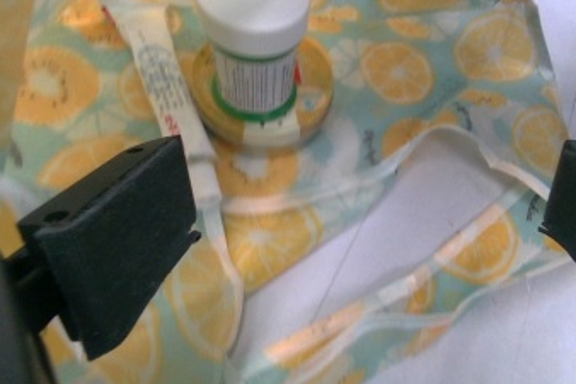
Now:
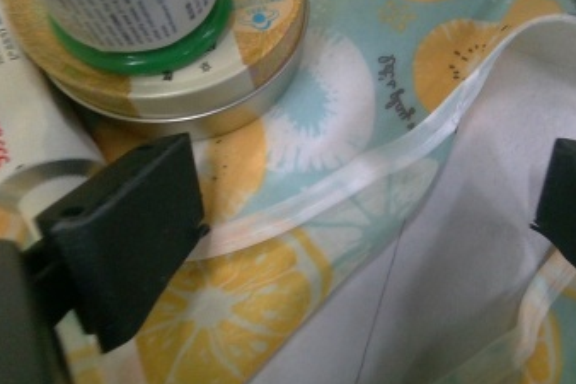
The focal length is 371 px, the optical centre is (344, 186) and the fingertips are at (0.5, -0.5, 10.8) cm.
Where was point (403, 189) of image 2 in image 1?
[365, 195]
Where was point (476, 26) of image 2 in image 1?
[421, 122]
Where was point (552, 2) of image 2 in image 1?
[456, 118]
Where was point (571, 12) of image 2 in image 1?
[462, 126]
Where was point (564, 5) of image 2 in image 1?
[461, 121]
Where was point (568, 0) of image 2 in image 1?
[464, 119]
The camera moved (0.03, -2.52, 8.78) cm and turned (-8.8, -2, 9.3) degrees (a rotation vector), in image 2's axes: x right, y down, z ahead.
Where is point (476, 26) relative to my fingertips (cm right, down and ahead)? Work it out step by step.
Match in image 1: (421, 122)
Lens distortion: small
Corrected for the turn = (421, 122) rotated by (8.8, 2, -9.3) degrees = (421, 47)
Parallax in x = 421 - 476 = -55 px
Pixels from centre = 421 - 344 = 77 px
Depth = (focal length × move right - pixels from centre × move ahead) / parallax = (371 × 0.03 - 77 × 8.78) / (-55) = (11.13 - 676.06) / (-55) = -664.93 / (-55) = 12.1 cm
Right of the camera = (x - centre x) × depth / focal length = (476 - 344) × 12.1 / 371 = 4.3 cm
Down from the camera = (y - centre y) × depth / focal length = (26 - 186) × 12.1 / 371 = -5.2 cm
Offset = (right, down, depth) - fingertips = (4.3, -5.2, 12.1) - (0.5, -0.5, 10.8) = (3.8, -4.7, 1.3) cm
Between the fingers? no
